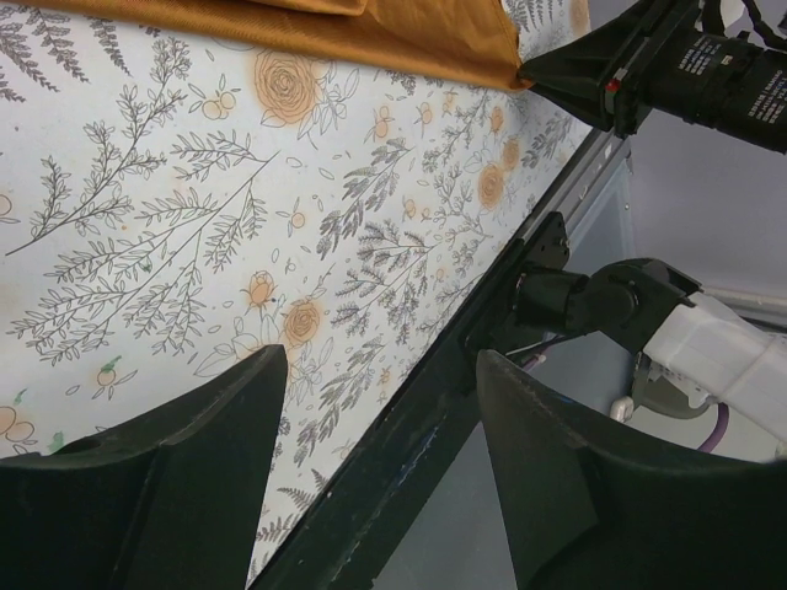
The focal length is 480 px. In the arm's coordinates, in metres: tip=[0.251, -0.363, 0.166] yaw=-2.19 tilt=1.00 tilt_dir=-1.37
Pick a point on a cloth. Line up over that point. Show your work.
Cloth: pixel (451, 39)
Where the gripper would land: (176, 293)
Offset right in the image ≈ 0.212 m
Offset up in the image ≈ 0.161 m
Image right, in the arm's axes = (cos(yaw), sin(yaw)) = (cos(-2.19), sin(-2.19)) = (-0.580, -0.814)
Image up, in the arm's axes = (-sin(yaw), cos(yaw)) = (0.814, -0.580)
Move = offset right * image right + offset up * image up = 0.212 * (-0.580, -0.814) + 0.161 * (0.814, -0.580) = (0.008, -0.266) m
Goal = tip + move = (0.251, -0.363) + (0.008, -0.266) = (0.259, -0.629) m
Distance to move = sqrt(0.008^2 + (-0.266)^2) = 0.266 m
Lined up to begin with (within 0.02 m)? 0.266 >= 0.02, so no
